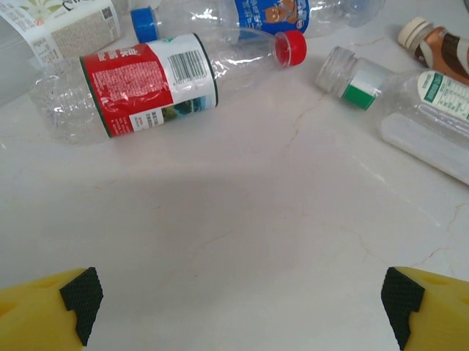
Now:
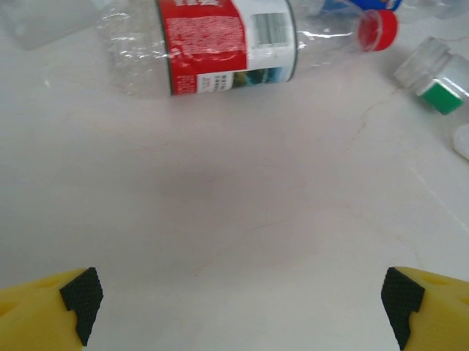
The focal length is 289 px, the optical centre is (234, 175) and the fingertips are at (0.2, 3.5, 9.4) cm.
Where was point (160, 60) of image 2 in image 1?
[93, 109]
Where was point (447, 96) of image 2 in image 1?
[361, 94]
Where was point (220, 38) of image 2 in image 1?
[143, 81]
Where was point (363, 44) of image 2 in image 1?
[281, 62]
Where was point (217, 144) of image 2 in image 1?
[161, 173]
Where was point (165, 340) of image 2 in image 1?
out of view
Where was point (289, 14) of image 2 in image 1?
[202, 50]
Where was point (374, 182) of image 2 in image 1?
[313, 181]
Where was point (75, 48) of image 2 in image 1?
[21, 110]
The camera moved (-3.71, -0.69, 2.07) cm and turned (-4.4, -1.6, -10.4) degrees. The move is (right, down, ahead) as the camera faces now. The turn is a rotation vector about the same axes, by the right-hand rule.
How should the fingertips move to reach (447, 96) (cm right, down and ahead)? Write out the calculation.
Same point in image 1: (361, 94)
Lens distortion: small
Without the rotation = (361, 94) rotated by (4.4, 1.6, 10.4) degrees = (389, 95)
Shift in x = 389 - 447 = -58 px
Pixels from centre = 389 - 234 = 155 px
Depth = (focal length × move right - pixels from centre × move ahead) / shift = (289 × (-3.71) - 155 × 2.07) / (-58) = (-1072.19 - 320.85) / (-58) = -1393.04 / (-58) = 24.0 cm
Right of the camera ≈ 17.9 cm
Down from the camera ≈ -6.7 cm
Offset = (right, down, depth) - fingertips = (17.9, -6.7, 24.0) - (0.2, 3.5, 9.4) = (17.7, -10.2, 14.6) cm
If I closed now, would that point be between the fingertips? no
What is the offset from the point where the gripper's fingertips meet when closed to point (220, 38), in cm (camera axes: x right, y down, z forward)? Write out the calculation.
Same point in image 1: (143, 81)
Lens distortion: small
Without the rotation = (143, 81) rotated by (4.4, 1.6, 10.4) degrees = (170, 42)
Shift in x = 170 - 220 = -50 px
Pixels from centre = 170 - 234 = -64 px
Depth = (focal length × move right - pixels from centre × move ahead) / shift = (289 × (-3.71) - (-64) × 2.07) / (-50) = (-1072.19 - (-132.48)) / (-50) = -939.71 / (-50) = 18.8 cm
Right of the camera = (x - centre x) × depth / focal length = (220 - 234) × 18.8 / 289 = -0.9 cm
Down from the camera = (y - centre y) × depth / focal length = (38 - 175) × 18.8 / 289 = -8.9 cm
Offset = (right, down, depth) - fingertips = (-0.9, -8.9, 18.8) - (0.2, 3.5, 9.4) = (-1.1, -12.4, 9.4) cm
If I closed now, would that point be between the fingertips? no
